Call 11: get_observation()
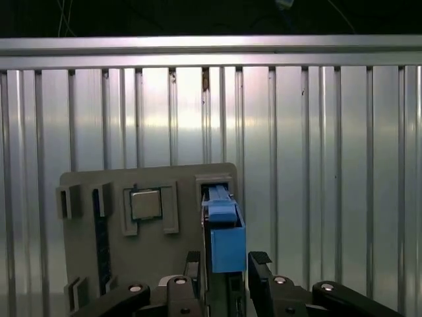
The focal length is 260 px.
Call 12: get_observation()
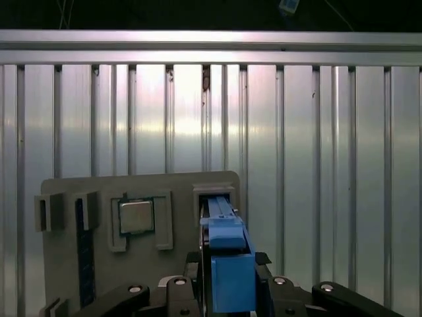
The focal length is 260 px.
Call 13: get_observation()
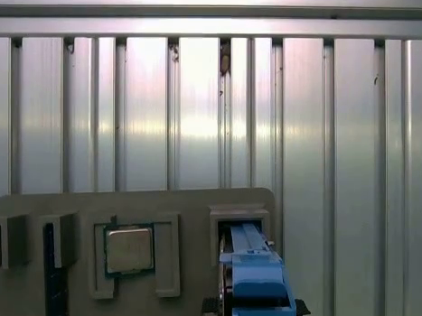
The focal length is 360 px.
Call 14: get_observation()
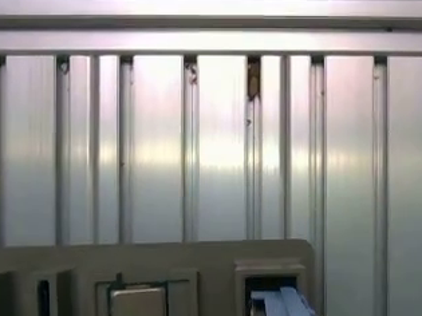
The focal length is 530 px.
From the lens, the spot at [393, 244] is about 323mm away.
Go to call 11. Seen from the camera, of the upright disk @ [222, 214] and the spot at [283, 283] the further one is the upright disk @ [222, 214].
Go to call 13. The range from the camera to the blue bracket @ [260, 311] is 114mm.
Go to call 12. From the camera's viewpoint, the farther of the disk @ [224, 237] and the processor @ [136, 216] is the processor.
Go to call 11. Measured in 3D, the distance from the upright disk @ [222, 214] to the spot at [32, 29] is 1361mm.
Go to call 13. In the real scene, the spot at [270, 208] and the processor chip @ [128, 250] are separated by 107mm, point to point.
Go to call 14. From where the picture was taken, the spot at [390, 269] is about 321mm away.
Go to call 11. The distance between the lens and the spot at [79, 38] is 307mm.
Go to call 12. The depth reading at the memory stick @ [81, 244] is 249mm.
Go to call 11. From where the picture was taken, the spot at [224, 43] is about 310mm away.
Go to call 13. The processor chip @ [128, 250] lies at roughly 256mm from the camera.
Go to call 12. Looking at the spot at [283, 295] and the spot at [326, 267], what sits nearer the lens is the spot at [283, 295].
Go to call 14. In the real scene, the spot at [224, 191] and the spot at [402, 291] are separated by 129mm, point to point.
